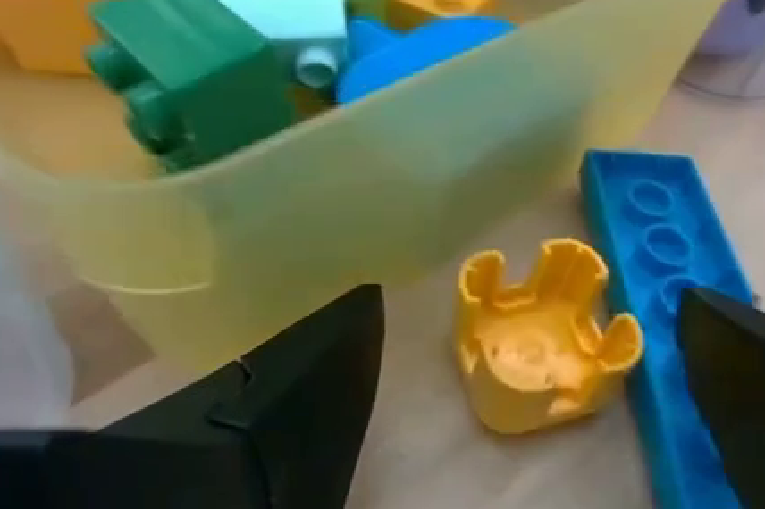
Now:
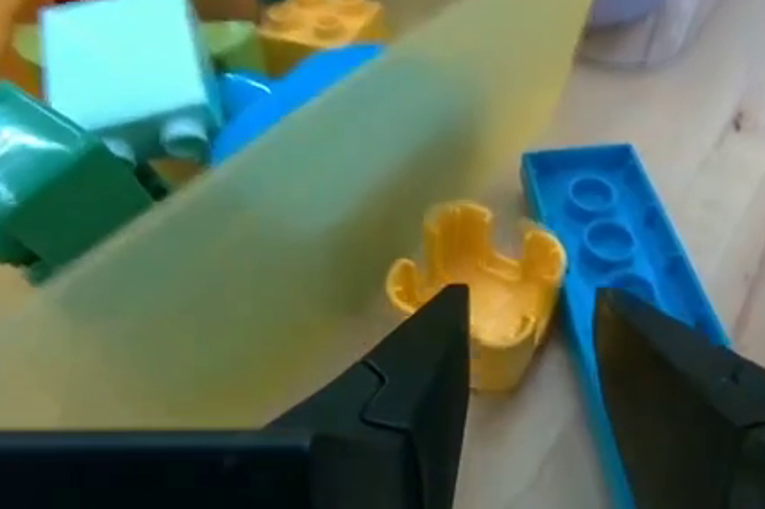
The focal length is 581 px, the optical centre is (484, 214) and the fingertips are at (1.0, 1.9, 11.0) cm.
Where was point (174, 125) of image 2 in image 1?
[312, 54]
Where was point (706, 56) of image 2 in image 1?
out of view
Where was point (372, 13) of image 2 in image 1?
out of view
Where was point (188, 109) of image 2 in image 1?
[328, 42]
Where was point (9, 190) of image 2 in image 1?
[185, 70]
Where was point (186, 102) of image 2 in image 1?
[328, 34]
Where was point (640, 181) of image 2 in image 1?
[698, 194]
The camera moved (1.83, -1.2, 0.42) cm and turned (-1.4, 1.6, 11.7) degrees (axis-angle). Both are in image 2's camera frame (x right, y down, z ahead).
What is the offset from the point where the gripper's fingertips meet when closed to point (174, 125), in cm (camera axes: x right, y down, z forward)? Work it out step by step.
Same point in image 1: (312, 54)
Lens distortion: small
Corrected for the turn = (312, 54) rotated by (1.4, -1.6, -11.7) degrees = (262, 78)
Shift in x = 262 - 174 = 88 px
Pixels from centre = 262 - 484 = -222 px
Depth = (focal length * move right - pixels from centre * move ahead) / shift = (581 * 1.83 - (-222) * 0.42) / 88 = (1063.23 - (-93.24)) / 88 = 1156.47 / 88 = 13.1 cm
Right of the camera = (x - centre x) * depth / focal length = (174 - 484) * 13.1 / 581 = -7.0 cm
Down from the camera = (y - centre y) * depth / focal length = (125 - 214) * 13.1 / 581 = -2.0 cm
Offset = (right, down, depth) - fingertips = (-7.0, -2.0, 13.1) - (1.0, 1.9, 11.0) = (-8.0, -3.9, 2.1) cm
Is that point where the fingertips would close? no
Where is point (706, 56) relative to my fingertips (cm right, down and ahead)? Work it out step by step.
Same point in image 1: out of view, so can't triangulate
Depth by eye: about 22.5 cm
Right of the camera = (x - centre x) * depth / focal length = (706 - 484) * 22.5 / 581 = 8.6 cm
Down from the camera = (y - centre y) * depth / focal length = (56 - 214) * 22.5 / 581 = -6.1 cm
Offset = (right, down, depth) - fingertips = (8.6, -6.1, 22.5) - (1.0, 1.9, 11.0) = (7.6, -8.0, 11.5) cm
Is that point where the fingertips would close? no
